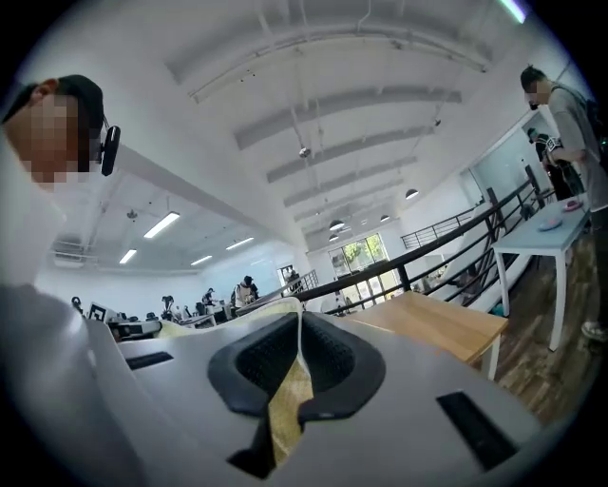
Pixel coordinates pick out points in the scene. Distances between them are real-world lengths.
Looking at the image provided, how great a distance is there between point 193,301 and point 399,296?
27.083 feet

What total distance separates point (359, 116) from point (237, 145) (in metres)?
2.660

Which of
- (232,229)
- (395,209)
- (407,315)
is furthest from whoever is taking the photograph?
(395,209)

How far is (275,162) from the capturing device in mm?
3214

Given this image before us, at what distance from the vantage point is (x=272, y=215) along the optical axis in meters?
3.310

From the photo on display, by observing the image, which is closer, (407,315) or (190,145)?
(407,315)

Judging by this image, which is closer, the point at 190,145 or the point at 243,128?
the point at 190,145

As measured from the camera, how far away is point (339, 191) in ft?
17.751

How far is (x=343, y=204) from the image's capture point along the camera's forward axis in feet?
19.802

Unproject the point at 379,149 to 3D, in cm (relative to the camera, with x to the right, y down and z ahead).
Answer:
(239.1, -283.1, 368.1)

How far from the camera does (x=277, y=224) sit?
3.567 m

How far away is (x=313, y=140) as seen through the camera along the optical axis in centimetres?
284.5

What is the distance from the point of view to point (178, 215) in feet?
7.387

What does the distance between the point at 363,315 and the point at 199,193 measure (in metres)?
1.806

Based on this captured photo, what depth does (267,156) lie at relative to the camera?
2.938 m

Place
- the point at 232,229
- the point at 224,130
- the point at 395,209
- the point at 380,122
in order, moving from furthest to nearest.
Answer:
the point at 395,209 > the point at 232,229 > the point at 380,122 > the point at 224,130

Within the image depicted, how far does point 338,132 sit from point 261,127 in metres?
1.806

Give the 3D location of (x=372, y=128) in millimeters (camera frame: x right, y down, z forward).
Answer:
(1805, -2871, 2890)

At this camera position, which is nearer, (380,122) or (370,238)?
(380,122)

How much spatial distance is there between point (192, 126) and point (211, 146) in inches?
14.25

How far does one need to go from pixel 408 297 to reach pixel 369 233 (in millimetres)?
7110

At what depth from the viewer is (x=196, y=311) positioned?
5708mm

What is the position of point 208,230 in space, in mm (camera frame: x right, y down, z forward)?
(-3733, -431, 5137)
